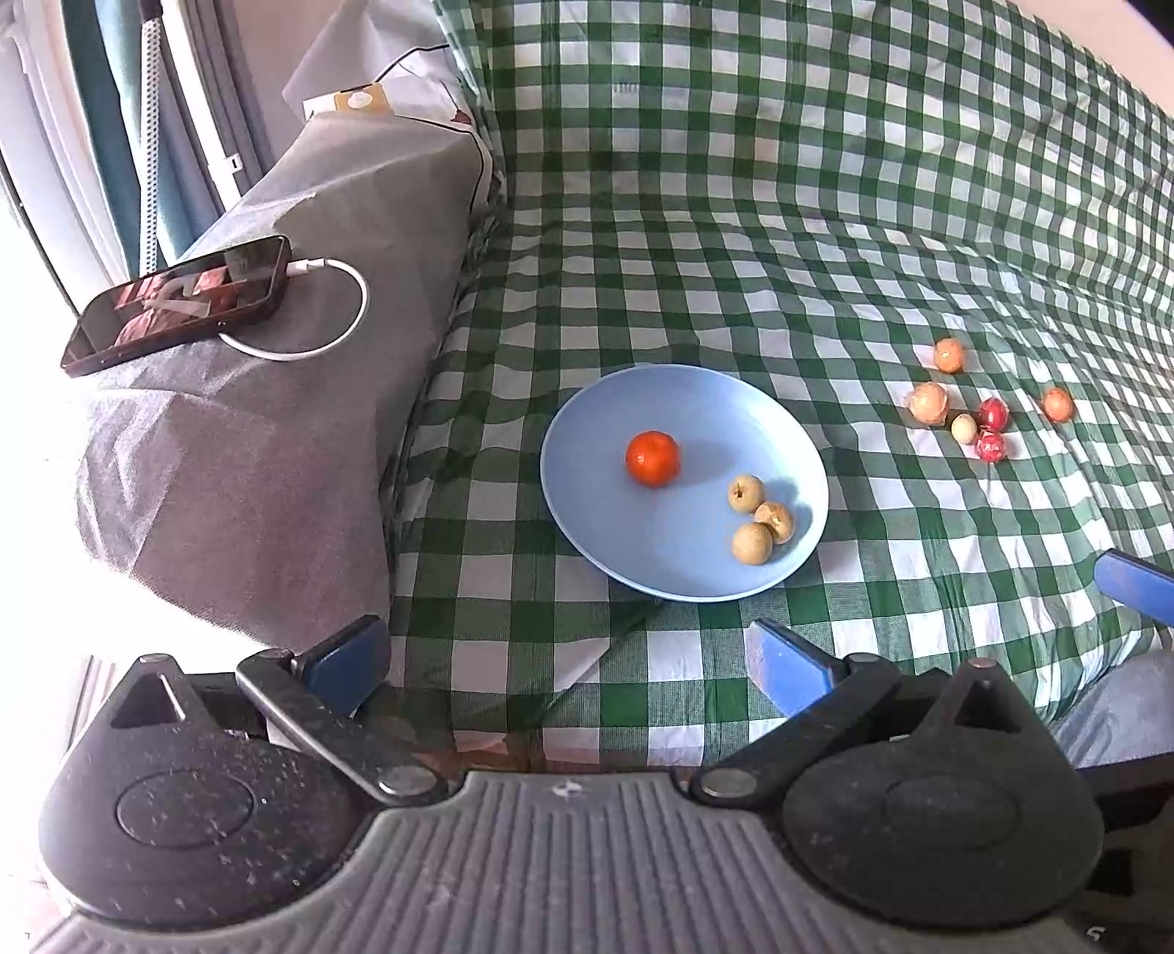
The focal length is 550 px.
**Turning the photo upside down by spinning it 180 degrees, on which side would the checked cloth at pixel <784, 197> appear, right or left?**
left

**Which side edge, left or right, would the phone at pixel <226, 289> leave the frame through if it took the shortest horizontal path out?**
left

